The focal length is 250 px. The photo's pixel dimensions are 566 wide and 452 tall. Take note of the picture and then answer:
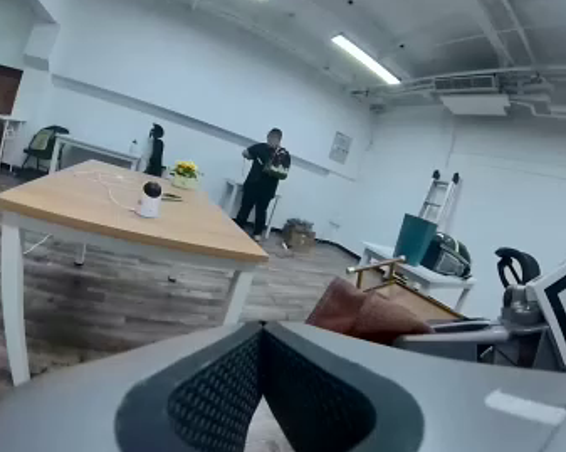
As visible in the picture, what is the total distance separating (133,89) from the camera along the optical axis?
2.872 meters

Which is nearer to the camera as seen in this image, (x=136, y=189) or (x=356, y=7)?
(x=136, y=189)

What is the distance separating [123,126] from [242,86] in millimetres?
1909

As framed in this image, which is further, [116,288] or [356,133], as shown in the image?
[356,133]

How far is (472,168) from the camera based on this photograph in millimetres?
3245

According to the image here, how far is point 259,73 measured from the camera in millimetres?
3587

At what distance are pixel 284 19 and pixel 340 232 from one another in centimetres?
396.5

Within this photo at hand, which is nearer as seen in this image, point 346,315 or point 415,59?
point 346,315

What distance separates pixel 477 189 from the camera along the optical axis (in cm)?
315.5

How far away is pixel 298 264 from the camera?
10.849ft

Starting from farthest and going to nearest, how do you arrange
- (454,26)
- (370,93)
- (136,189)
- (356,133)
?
(356,133), (370,93), (454,26), (136,189)

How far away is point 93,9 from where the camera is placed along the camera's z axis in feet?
7.095

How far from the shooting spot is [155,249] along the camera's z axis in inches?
25.35

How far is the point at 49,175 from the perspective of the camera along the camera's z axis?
0.723 metres

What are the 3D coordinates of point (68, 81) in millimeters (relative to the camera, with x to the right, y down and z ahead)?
(-2957, -1956, 2453)

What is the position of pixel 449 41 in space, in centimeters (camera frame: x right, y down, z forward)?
(225.4, -235.3, 254.0)

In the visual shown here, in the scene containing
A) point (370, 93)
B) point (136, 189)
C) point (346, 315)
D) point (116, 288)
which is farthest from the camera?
point (370, 93)

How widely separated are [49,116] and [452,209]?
595.4cm

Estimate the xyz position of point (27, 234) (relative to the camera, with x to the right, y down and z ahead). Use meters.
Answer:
(-1.999, 0.119, 1.451)

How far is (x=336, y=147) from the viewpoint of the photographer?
4.681 meters

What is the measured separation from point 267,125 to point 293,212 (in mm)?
1650

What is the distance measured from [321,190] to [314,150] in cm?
79.8

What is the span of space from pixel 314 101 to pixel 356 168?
65.31 inches
